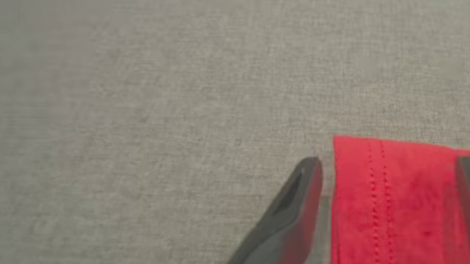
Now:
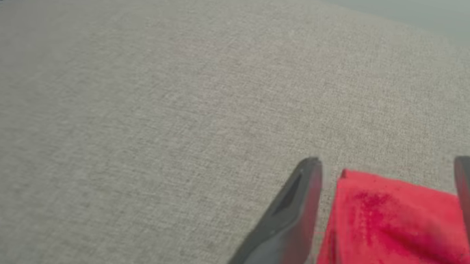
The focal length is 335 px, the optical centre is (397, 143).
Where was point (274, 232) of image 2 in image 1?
on the gripper
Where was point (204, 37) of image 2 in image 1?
[85, 72]
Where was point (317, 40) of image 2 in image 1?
[263, 27]
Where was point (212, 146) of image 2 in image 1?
out of view
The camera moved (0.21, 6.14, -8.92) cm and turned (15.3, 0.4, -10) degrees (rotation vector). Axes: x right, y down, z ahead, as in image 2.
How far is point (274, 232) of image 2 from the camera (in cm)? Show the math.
In image 1: it moves with the camera, so can't triangulate
Estimated depth ≈ 7.6 cm
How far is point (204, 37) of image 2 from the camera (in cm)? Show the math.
In image 1: (85, 72)
Lens distortion: too large to triangulate
Estimated depth ≈ 24.2 cm
